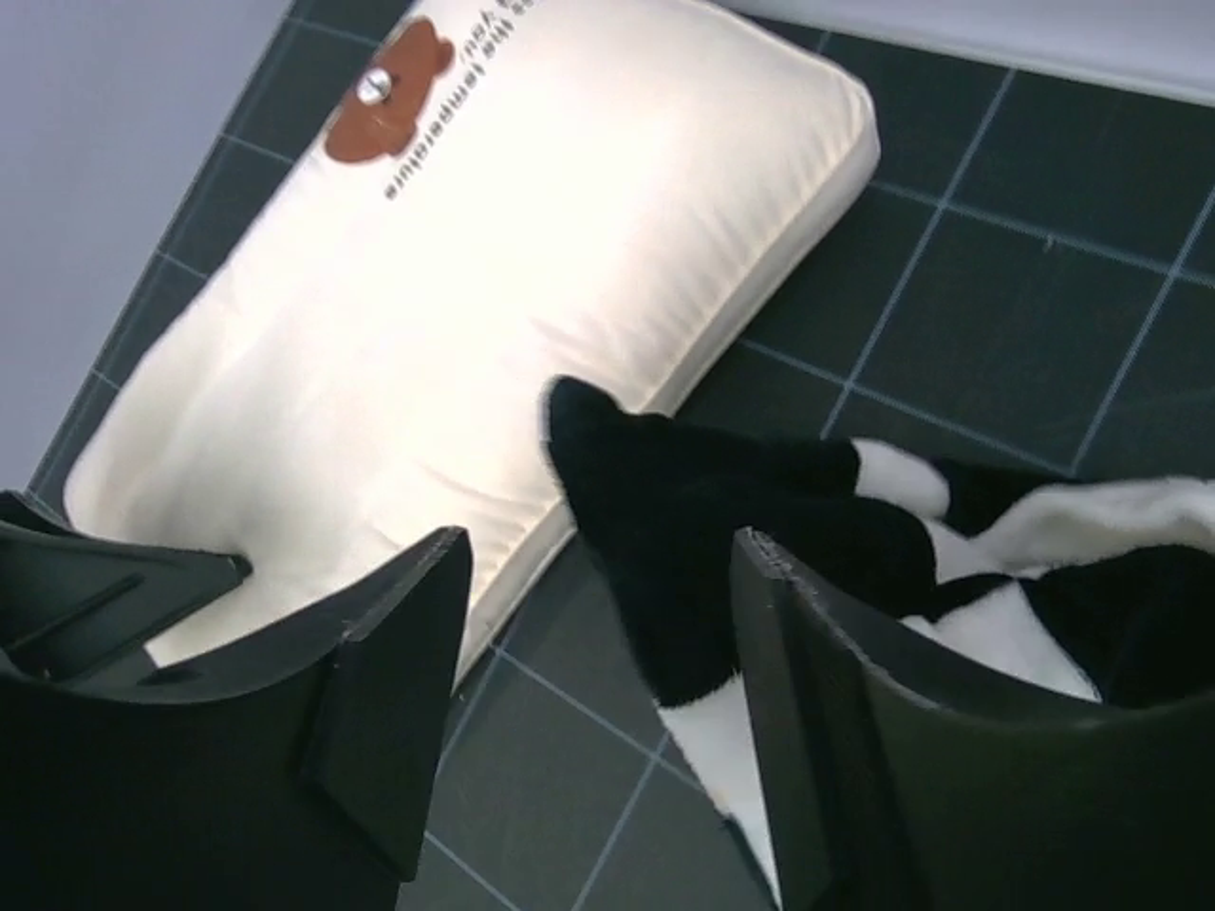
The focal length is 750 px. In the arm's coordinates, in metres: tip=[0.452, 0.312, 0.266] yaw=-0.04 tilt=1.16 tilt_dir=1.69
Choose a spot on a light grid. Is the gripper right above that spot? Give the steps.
Light grid: pixel (1174, 274)
Going straight down, the gripper lands at: (774, 608)
Error right in the picture ≈ 0.191 m
Error up in the picture ≈ 0.147 m
Picture right, in the arm's axes = (cos(yaw), sin(yaw)) = (cos(-0.04), sin(-0.04)) = (0.999, -0.040)
Picture up, in the arm's axes = (-sin(yaw), cos(yaw)) = (0.040, 0.999)
Move = error right × picture right + error up × picture up = 0.191 × (0.999, -0.040) + 0.147 × (0.040, 0.999) = (0.197, 0.139) m
Target = tip + move = (0.452, 0.312) + (0.197, 0.139) = (0.649, 0.451) m
Distance to move = √(0.197² + 0.139²) = 0.241 m
Lined up (within 0.02 m)? 0.241 ≥ 0.02, so no
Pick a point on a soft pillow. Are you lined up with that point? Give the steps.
Soft pillow: pixel (551, 188)
Going straight down, the gripper lands at: (774, 608)
Error right in the picture ≈ -0.082 m
Error up in the picture ≈ 0.196 m
Picture right, in the arm's axes = (cos(yaw), sin(yaw)) = (cos(-0.04), sin(-0.04)) = (0.999, -0.040)
Picture up, in the arm's axes = (-sin(yaw), cos(yaw)) = (0.040, 0.999)
Move = error right × picture right + error up × picture up = -0.082 × (0.999, -0.040) + 0.196 × (0.040, 0.999) = (-0.074, 0.199) m
Target = tip + move = (0.452, 0.312) + (-0.074, 0.199) = (0.378, 0.511) m
Distance to move = √((-0.074)² + 0.199²) = 0.212 m
Lined up (within 0.02 m)? 0.212 ≥ 0.02, so no
